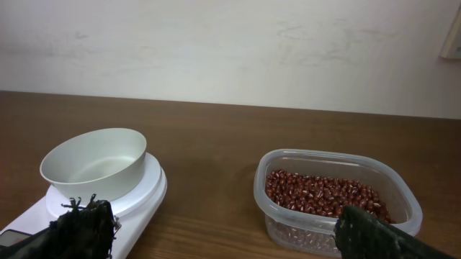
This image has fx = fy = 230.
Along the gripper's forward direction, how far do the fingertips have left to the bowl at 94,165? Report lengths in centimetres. about 21.0 cm
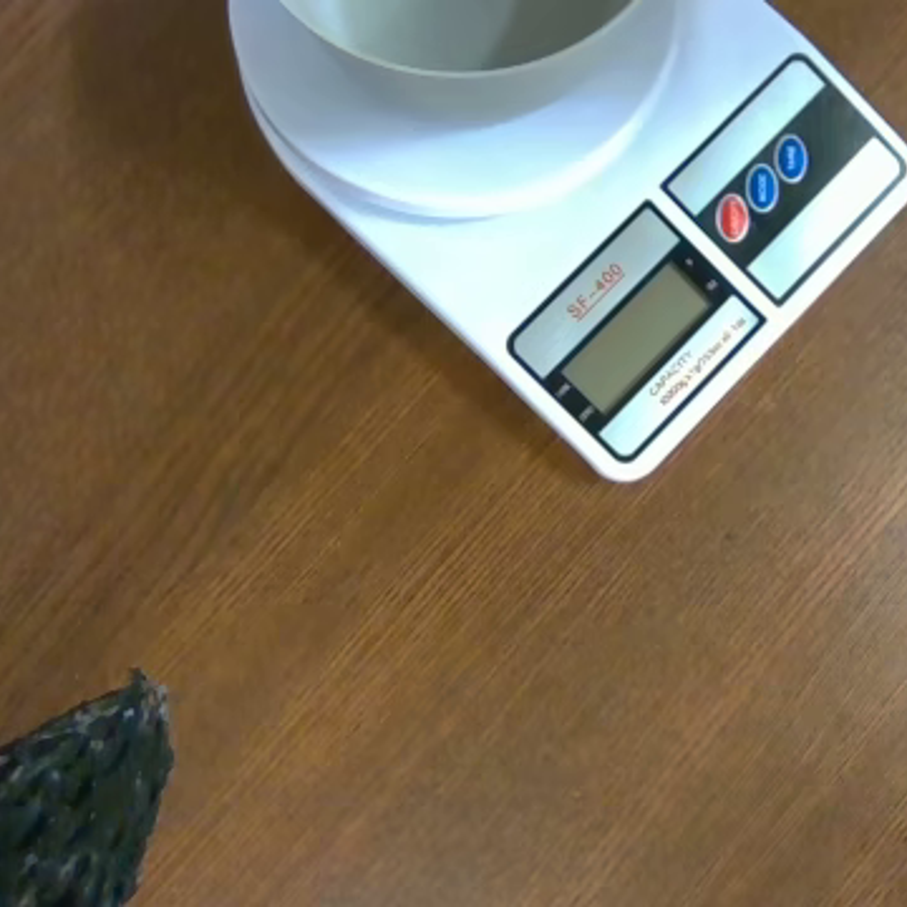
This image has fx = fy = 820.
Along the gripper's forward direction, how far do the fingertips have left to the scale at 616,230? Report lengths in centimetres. about 19.9 cm
